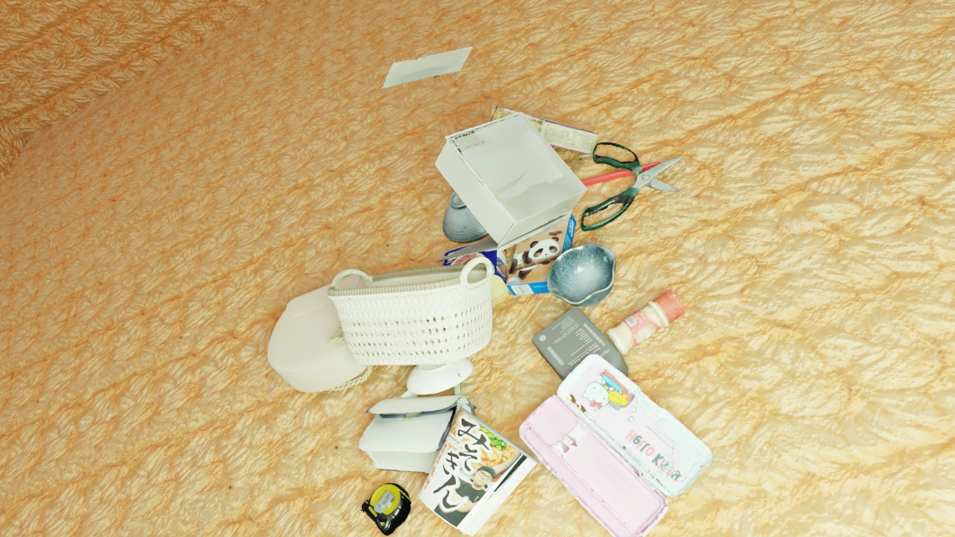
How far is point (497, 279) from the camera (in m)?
1.124
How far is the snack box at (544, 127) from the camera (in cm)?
125.6
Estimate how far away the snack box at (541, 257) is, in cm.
112.6
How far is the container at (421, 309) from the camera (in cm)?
104.1
